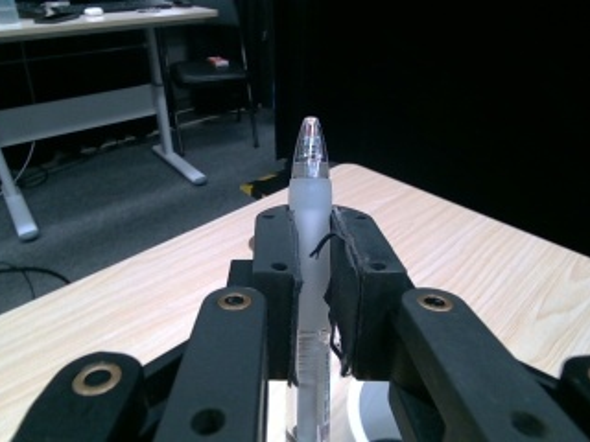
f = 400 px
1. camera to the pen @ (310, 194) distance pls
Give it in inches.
The camera is 3.6 inches from the pen @ (310, 194).
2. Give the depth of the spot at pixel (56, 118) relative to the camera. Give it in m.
Close to 1.766 meters.
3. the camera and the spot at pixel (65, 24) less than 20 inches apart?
No.
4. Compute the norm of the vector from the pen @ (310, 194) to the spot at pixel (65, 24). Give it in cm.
I get 150.9 centimeters.
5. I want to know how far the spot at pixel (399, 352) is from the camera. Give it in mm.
76 millimeters.
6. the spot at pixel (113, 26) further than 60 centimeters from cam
Yes.
